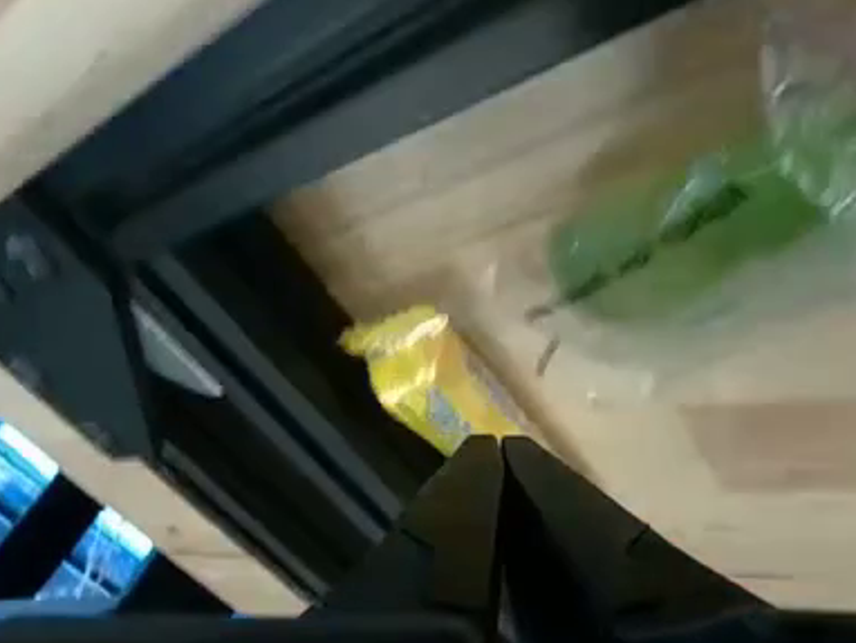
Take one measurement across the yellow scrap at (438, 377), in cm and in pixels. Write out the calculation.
Real size ≈ 1.8 cm
Opposite edges: (387, 412), (469, 357)
Apparent size = √((469 − 387)² + (412 − 357)²) = 99 px
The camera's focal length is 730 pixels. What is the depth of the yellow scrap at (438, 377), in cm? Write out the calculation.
Distance from the camera = focal length × real size / apparent size = 730 × 1.8 / 99 = 13.3 cm
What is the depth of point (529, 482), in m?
0.087
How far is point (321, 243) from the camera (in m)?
0.126
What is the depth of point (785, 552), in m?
0.140
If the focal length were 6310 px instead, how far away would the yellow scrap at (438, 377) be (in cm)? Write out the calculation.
Distance from the camera = focal length × real size / apparent size = 6310 × 1.8 / 99 = 114.7 cm
